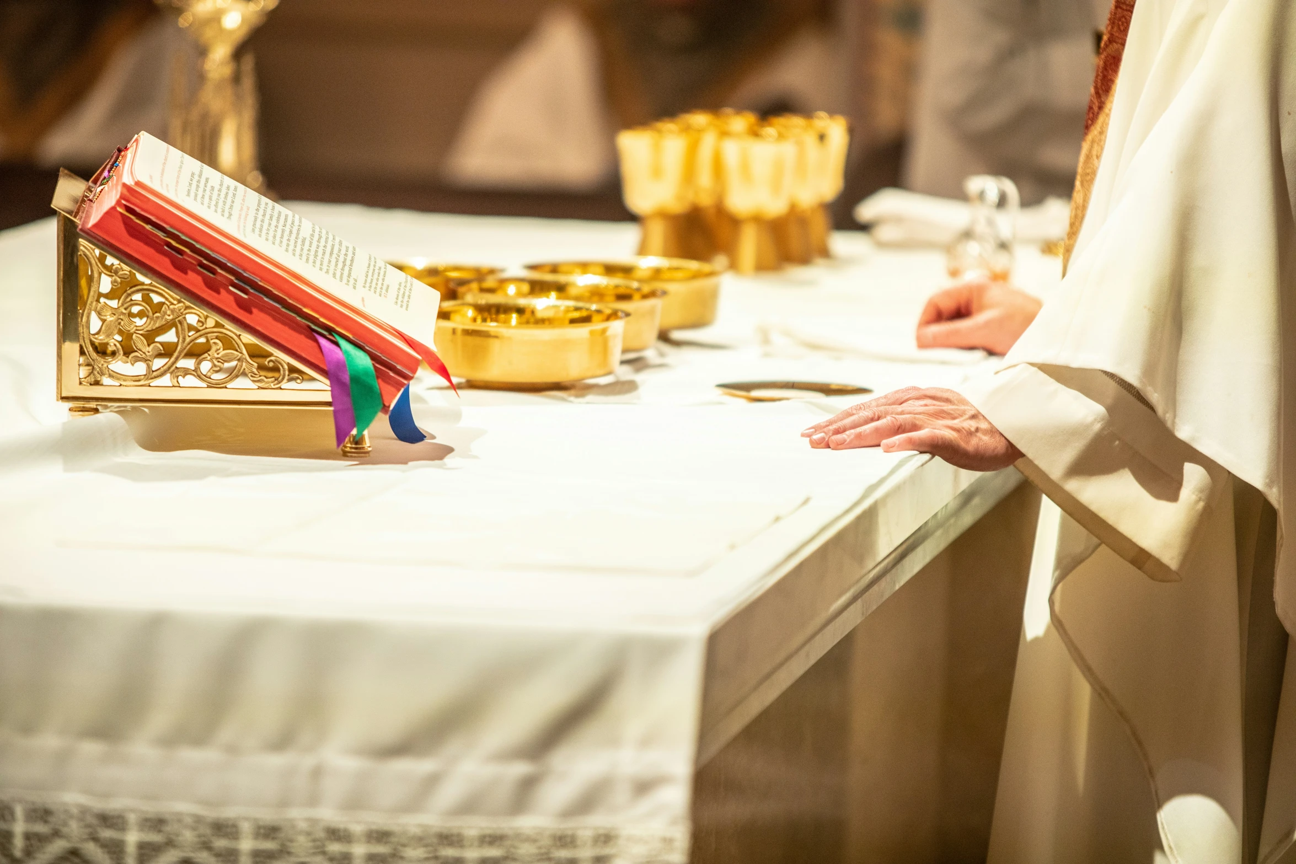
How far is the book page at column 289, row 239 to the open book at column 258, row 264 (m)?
0.05
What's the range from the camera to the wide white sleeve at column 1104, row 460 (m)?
1.67
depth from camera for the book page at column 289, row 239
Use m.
1.68
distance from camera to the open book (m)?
1.64
